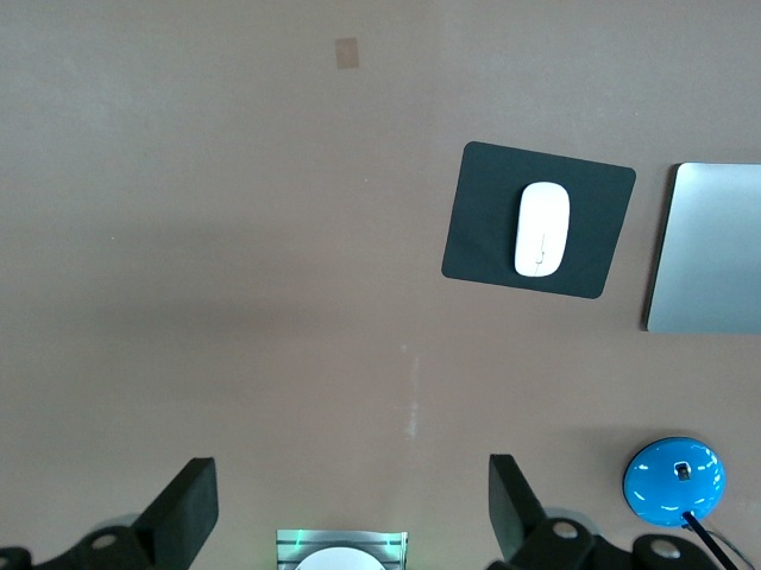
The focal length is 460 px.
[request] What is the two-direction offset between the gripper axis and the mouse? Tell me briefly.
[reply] To face the mouse head-on, the hand should translate 19.4 centimetres right and 12.8 centimetres up.
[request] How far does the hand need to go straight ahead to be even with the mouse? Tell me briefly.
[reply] The gripper's remaining advance to be level with the mouse is 37.5 centimetres.
